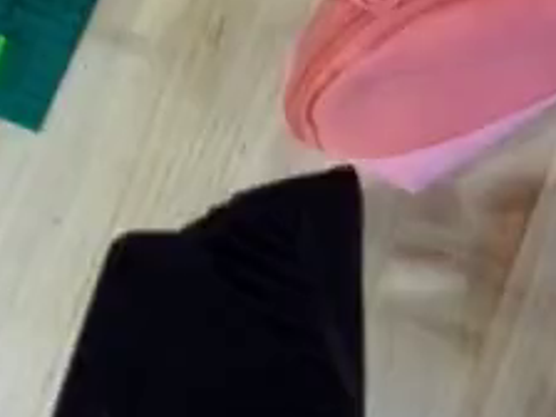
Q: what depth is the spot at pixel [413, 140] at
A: In this image, the depth of the spot at pixel [413, 140] is roughly 31.9 cm.
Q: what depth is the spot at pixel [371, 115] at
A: In this image, the depth of the spot at pixel [371, 115] is roughly 30.0 cm.
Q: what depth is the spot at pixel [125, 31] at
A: In this image, the depth of the spot at pixel [125, 31] is roughly 38.2 cm.
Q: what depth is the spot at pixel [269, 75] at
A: In this image, the depth of the spot at pixel [269, 75] is roughly 36.8 cm.
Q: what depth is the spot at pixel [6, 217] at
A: In this image, the depth of the spot at pixel [6, 217] is roughly 38.6 cm.
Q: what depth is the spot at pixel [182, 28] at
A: In this image, the depth of the spot at pixel [182, 28] is roughly 37.7 cm.
